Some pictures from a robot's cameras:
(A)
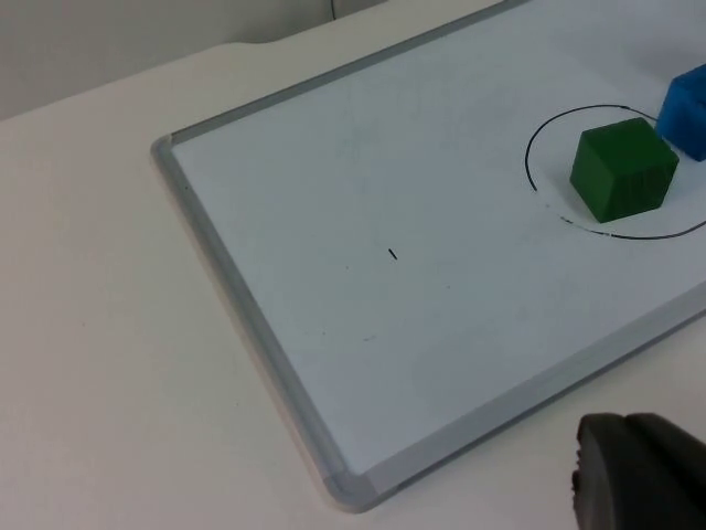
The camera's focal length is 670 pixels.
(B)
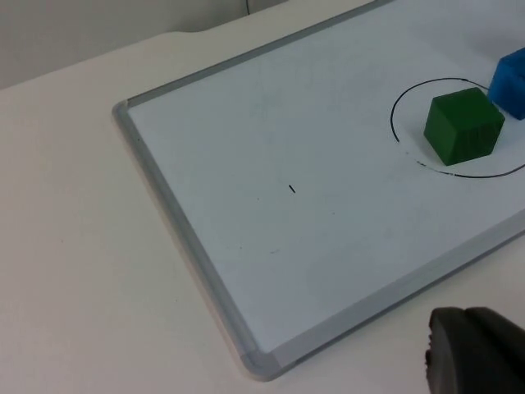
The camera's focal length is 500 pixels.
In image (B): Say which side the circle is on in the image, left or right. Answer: right
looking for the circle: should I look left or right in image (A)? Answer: right
